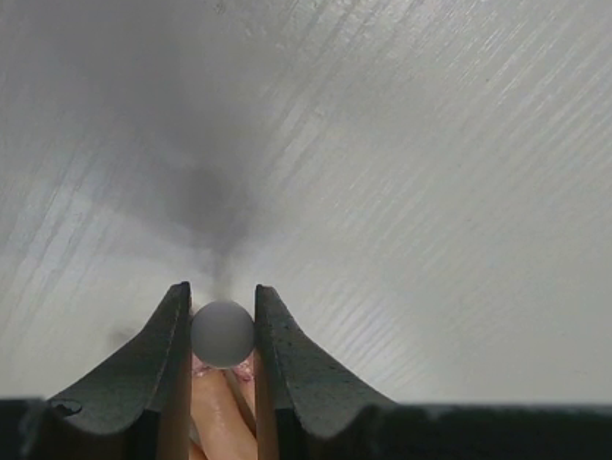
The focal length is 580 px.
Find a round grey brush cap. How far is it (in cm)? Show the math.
Location: (223, 327)
Endpoints: (222, 302), (222, 368)
Size in the image = 368 − 302 = 66 px
True size ≈ 1.5 cm
Distance = focal length × true size ÷ size in the image = 580 × 1.5 ÷ 66 = 13.2 cm
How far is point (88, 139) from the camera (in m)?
0.130
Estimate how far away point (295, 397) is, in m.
0.077
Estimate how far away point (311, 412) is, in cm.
7.1
